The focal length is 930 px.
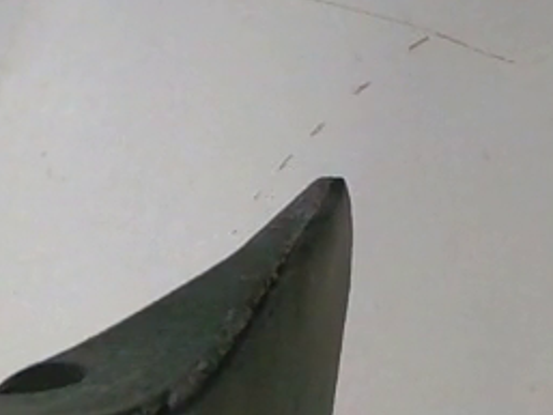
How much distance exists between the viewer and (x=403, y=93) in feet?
0.771

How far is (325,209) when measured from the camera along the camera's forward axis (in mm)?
133

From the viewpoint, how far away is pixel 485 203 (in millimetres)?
245

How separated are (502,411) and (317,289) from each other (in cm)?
14.7

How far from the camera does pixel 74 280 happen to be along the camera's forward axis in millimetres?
219

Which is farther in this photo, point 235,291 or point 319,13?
point 319,13

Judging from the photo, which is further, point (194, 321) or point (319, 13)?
point (319, 13)

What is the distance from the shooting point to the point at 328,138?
9.09 inches

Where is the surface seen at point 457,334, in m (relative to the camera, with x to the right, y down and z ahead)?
(0.048, 0.034, 0.246)

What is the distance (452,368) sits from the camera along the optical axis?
247 mm

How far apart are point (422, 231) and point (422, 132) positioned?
26 millimetres

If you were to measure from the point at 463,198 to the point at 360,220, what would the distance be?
0.096 ft

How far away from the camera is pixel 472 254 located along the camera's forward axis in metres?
0.245

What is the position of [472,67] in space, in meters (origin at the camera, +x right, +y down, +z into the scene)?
(0.052, -0.037, 0.240)

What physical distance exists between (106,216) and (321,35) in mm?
65

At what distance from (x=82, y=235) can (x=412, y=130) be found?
82mm

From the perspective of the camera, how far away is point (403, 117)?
23.6 cm

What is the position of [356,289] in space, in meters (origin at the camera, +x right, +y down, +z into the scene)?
(0.021, 0.020, 0.237)

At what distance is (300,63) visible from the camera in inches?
8.95

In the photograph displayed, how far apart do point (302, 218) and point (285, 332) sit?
0.027 m
